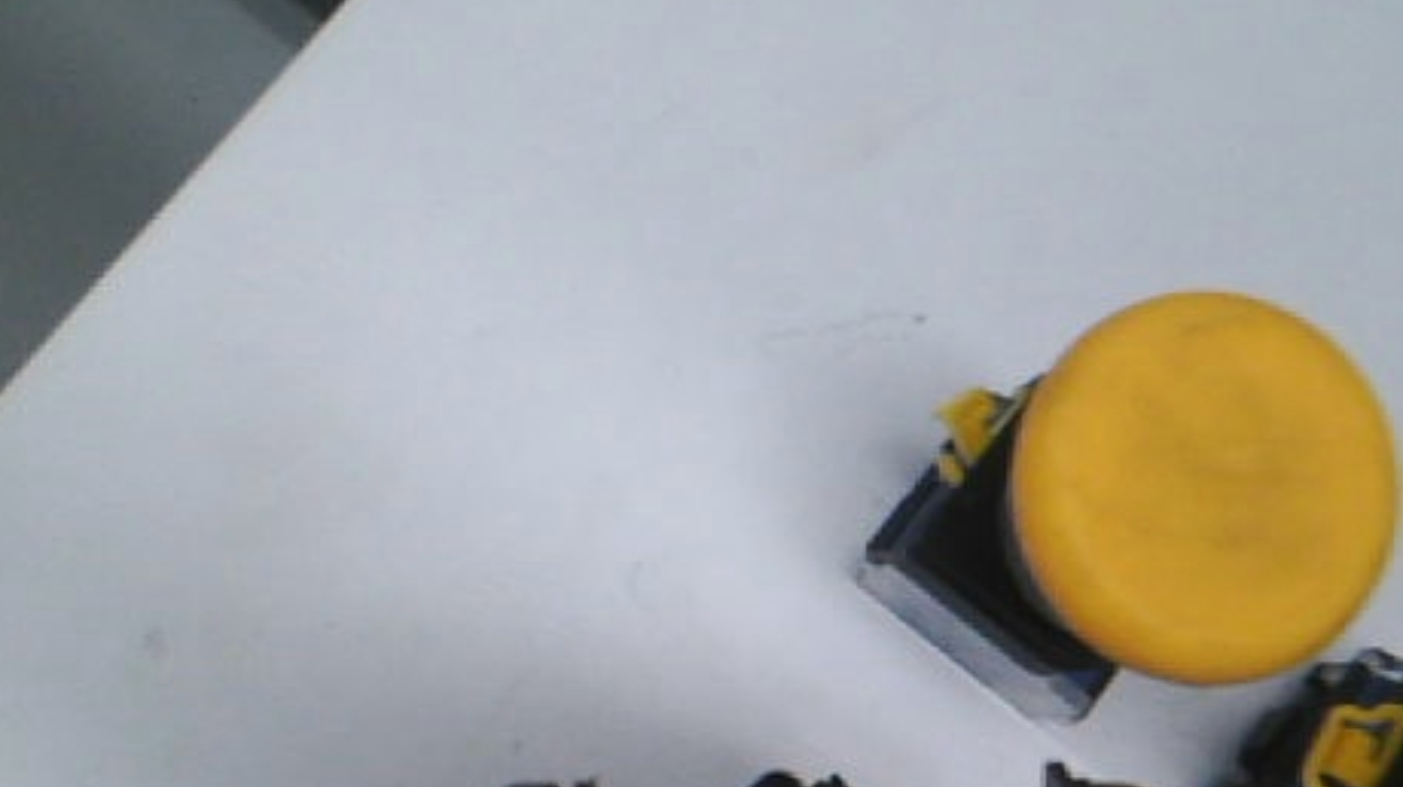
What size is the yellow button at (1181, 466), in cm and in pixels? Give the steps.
Physical size ~ 3.7 cm
Endpoints: (1068, 353), (1342, 627)
Size in pixels = sqrt((1342 - 1068)**2 + (627 - 353)**2) = 387 px
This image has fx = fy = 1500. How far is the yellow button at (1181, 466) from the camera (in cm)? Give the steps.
Depth = focal length * physical size / size in pixels = 1500 * 3.7 / 387 = 14.3 cm
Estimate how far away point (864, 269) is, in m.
0.22
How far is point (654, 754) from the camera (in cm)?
20.5
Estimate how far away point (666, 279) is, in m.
0.21
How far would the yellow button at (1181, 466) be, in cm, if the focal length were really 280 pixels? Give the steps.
Depth = focal length * physical size / size in pixels = 280 * 3.7 / 387 = 2.7 cm
